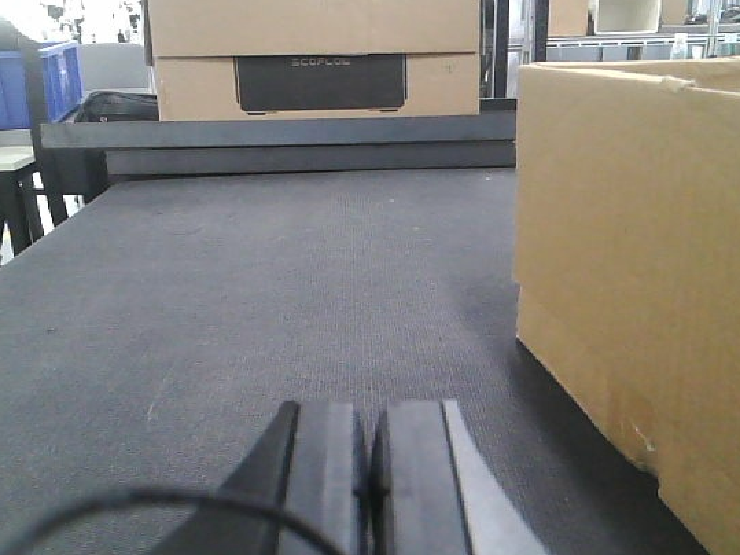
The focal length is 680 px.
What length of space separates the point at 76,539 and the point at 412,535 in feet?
0.983

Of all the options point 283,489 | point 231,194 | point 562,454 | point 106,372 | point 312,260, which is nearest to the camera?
point 283,489

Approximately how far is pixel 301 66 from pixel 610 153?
0.762 metres

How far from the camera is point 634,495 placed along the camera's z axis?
1.118 ft

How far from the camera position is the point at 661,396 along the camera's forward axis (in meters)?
0.316

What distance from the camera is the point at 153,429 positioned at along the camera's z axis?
404mm

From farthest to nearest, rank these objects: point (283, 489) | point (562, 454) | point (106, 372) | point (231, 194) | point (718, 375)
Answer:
point (231, 194)
point (106, 372)
point (562, 454)
point (718, 375)
point (283, 489)

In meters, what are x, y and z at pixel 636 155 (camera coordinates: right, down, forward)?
(0.120, -0.055, 0.310)

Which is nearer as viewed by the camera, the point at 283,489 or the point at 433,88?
the point at 283,489

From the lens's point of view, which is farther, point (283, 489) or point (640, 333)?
point (640, 333)

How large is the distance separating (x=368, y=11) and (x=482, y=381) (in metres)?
0.717

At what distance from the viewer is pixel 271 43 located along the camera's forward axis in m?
0.994

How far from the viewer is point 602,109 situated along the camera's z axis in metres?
0.335

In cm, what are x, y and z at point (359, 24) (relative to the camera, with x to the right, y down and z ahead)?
(-1.6, -37.5, 99.5)

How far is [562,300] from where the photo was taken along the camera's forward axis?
409 millimetres

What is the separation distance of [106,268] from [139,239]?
0.312ft

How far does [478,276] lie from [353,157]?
480 millimetres

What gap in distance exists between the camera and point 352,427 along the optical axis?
0.095 m

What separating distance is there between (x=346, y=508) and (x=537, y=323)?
391 millimetres

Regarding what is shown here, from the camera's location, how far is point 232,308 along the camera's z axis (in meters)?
0.570

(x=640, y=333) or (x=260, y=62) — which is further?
(x=260, y=62)

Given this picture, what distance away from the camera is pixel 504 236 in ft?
2.378

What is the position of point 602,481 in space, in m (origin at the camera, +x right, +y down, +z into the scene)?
(0.116, 0.102, 0.350)
